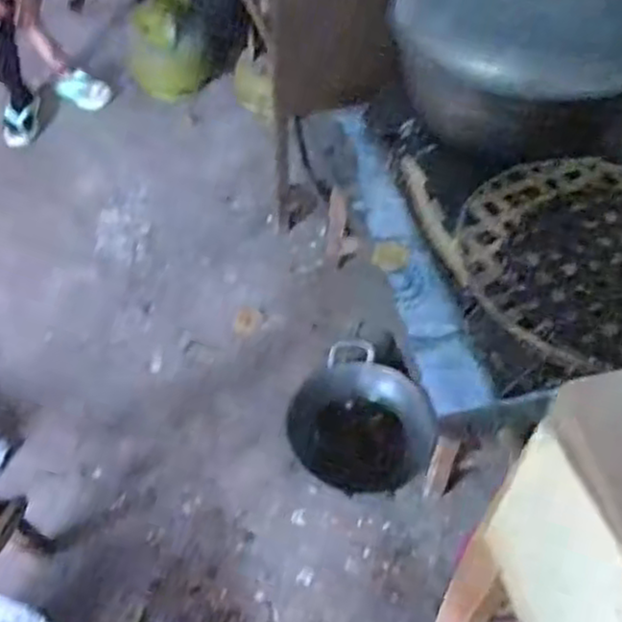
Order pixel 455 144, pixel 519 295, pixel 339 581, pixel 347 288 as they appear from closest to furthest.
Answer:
pixel 519 295 < pixel 455 144 < pixel 339 581 < pixel 347 288

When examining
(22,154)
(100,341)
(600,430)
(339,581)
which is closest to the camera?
(600,430)

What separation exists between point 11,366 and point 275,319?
0.72 m

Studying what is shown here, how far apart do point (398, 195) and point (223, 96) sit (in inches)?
47.94

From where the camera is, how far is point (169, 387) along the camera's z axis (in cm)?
171.4

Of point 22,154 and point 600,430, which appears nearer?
point 600,430

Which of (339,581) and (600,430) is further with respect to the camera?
(339,581)

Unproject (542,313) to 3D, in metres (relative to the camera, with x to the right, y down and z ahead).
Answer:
(0.346, 0.003, 1.088)

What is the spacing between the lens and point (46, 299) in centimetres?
196.4

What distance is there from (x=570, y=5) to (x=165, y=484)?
1.21 metres

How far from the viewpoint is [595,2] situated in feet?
3.73

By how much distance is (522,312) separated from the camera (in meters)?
1.08

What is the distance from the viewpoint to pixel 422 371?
120.3 cm

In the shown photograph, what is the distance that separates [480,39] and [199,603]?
1149mm

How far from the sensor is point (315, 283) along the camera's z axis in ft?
6.43

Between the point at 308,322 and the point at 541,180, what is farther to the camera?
the point at 308,322

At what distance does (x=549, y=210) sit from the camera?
3.911ft

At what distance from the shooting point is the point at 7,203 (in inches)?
83.40

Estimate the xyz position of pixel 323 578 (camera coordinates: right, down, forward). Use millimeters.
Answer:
(25, 529, 1451)

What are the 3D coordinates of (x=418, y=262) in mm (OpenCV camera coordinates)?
(199, -90, 1338)

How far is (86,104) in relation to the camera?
7.996ft

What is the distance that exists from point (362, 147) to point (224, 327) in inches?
23.57

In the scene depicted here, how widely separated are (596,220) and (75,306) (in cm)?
130.4
